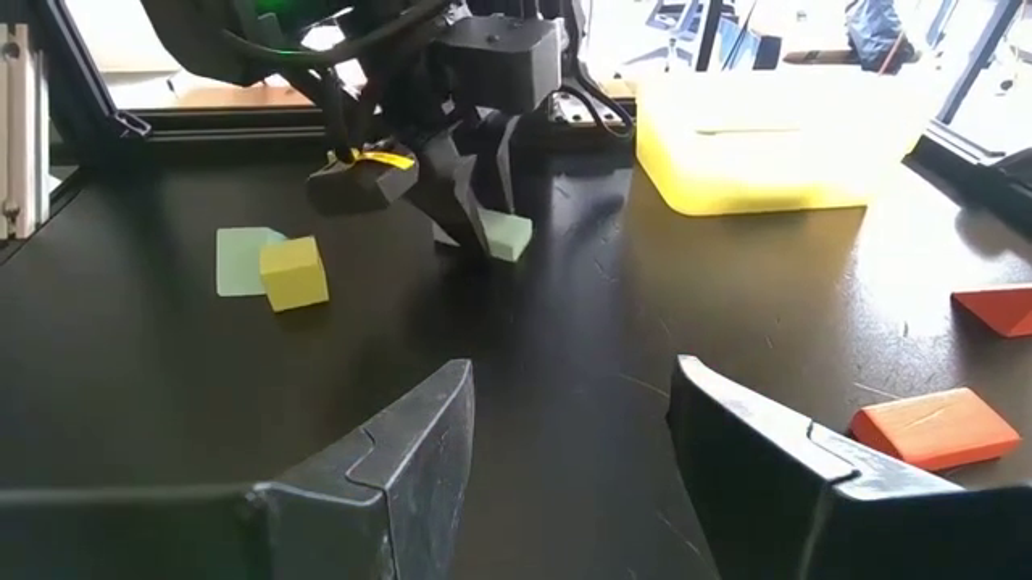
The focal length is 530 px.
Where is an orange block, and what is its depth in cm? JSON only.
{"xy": [937, 429], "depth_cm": 23.3}
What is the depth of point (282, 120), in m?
0.46
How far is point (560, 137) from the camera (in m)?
0.47
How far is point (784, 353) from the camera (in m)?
0.29
